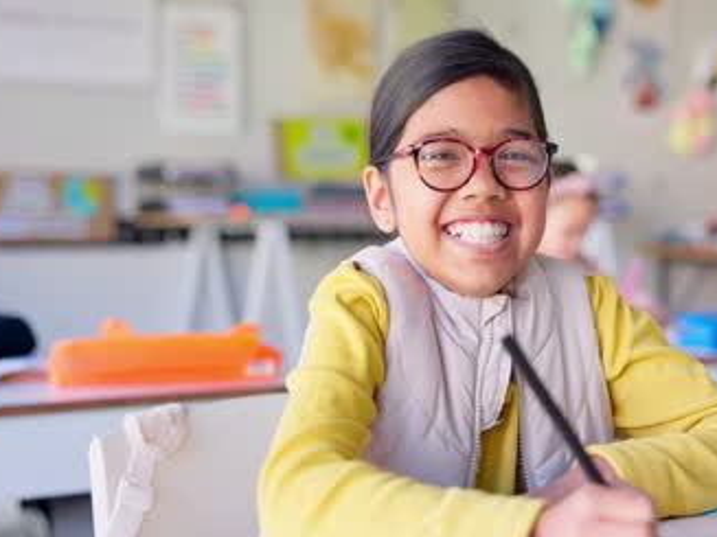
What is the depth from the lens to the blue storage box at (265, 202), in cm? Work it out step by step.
Edges: (235, 200), (303, 198)
Real span across the line of sight ≈ 30.1 cm
Span in pixels = √((303 - 235)² + (200 - 198)²) = 68 px
Focal length ≈ 990 px
Distance from the camera = focal length × real span / span in pixels = 990 × 30.1 / 68 = 438.2 cm
